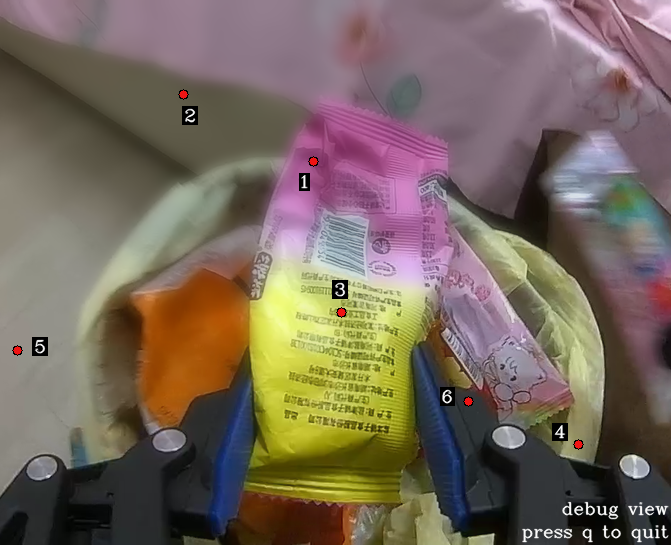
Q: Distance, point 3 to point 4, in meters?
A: 0.128 meters.
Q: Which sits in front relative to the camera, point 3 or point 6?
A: Point 6.
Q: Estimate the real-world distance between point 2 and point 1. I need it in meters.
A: 0.624 meters.
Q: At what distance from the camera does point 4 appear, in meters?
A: 0.156 meters.
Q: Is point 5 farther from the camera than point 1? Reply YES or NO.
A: YES.
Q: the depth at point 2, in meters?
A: 0.648 meters.
